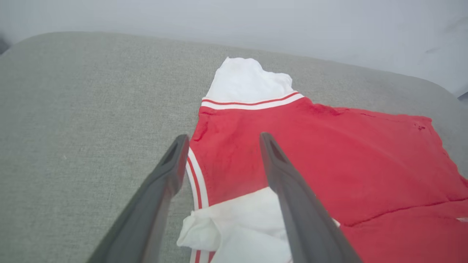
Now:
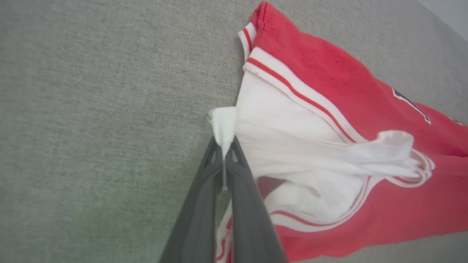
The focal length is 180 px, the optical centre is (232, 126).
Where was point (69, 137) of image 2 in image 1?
[77, 250]
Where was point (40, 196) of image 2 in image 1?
out of view
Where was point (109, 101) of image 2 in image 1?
[102, 220]
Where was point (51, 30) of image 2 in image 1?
[68, 180]
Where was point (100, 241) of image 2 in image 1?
out of view
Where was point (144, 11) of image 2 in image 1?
[125, 154]
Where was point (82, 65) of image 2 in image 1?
[87, 198]
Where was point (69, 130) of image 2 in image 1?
[78, 245]
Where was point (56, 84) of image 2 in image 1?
[71, 215]
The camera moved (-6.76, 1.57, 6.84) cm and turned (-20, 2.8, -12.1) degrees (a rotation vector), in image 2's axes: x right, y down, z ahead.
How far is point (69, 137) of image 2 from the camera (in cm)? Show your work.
Match in image 1: (77, 250)
Lens distortion: too large to triangulate
Depth by eye ≈ 9.8 cm
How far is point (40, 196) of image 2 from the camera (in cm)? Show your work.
Match in image 1: out of view, so can't triangulate
Depth by eye ≈ 9.0 cm
